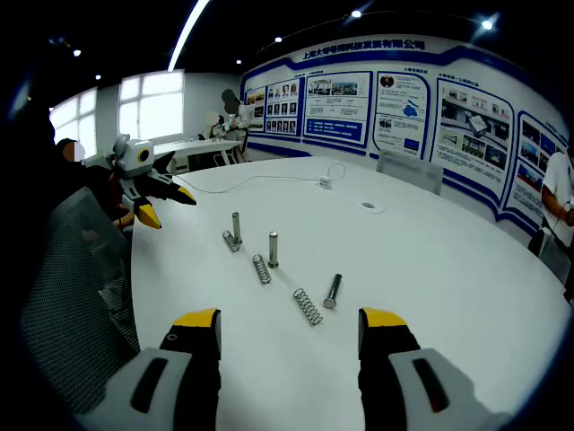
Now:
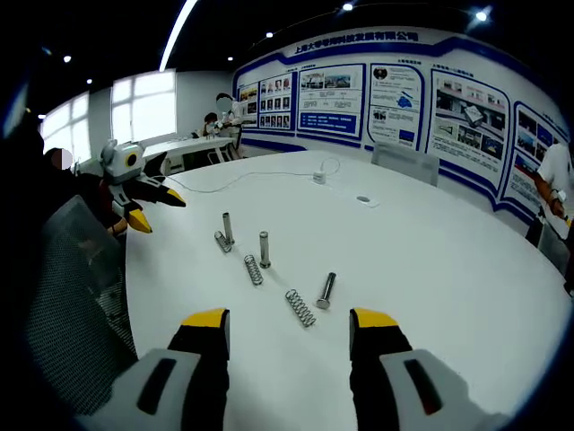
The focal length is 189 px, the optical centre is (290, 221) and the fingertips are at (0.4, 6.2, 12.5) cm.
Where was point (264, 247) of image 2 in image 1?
[273, 247]
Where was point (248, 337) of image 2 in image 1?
[255, 334]
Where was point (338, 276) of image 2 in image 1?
[343, 277]
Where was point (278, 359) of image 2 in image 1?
[284, 357]
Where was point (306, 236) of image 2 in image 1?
[312, 238]
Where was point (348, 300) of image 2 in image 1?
[353, 300]
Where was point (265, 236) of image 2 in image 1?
[275, 236]
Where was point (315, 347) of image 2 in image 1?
[320, 346]
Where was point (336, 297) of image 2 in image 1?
[342, 297]
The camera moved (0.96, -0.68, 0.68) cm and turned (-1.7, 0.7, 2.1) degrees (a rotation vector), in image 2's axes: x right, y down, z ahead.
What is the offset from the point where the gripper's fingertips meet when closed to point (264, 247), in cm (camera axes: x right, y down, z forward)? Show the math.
Match in image 1: (273, 247)
Lens distortion: small
Without the rotation = (273, 247) rotated by (1.7, -0.7, -2.1) degrees = (272, 242)
Disparity in x = 272 − 264 = 8 px, too small to triangulate
Estimated depth ≈ 26.0 cm
Right of the camera = (x − centre x) × depth ÷ focal length = (264 − 290) × 26.0 ÷ 189 = -3.6 cm
Down from the camera = (y − centre y) × depth ÷ focal length = (247 − 221) × 26.0 ÷ 189 = 3.6 cm
From the fingertips = (right, down, depth) − fingertips = (-3.6, 3.6, 26.0) − (0.4, 6.2, 12.5) = (-4.0, -2.6, 13.5) cm
Between the fingers? no
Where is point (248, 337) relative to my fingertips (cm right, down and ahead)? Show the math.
Match in image 1: (255, 334)
Lens distortion: too large to triangulate
Estimated depth ≈ 17.8 cm
Right of the camera ≈ -4.6 cm
Down from the camera ≈ 12.8 cm
From the fingertips = (right, down, depth) − fingertips = (-4.6, 12.8, 17.8) − (0.4, 6.2, 12.5) = (-5.0, 6.6, 5.3) cm
Between the fingers? no
